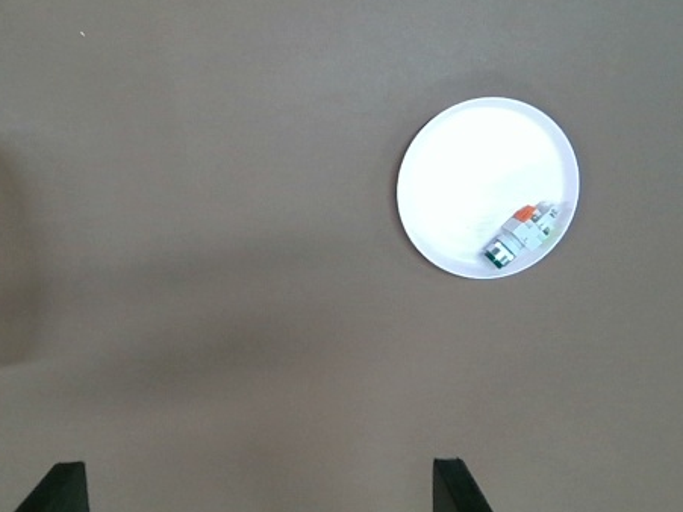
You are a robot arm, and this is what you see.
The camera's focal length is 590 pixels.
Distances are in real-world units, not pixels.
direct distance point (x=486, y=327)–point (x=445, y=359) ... 2.2 inches
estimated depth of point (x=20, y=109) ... 23.2 inches
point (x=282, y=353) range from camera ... 25.6 inches
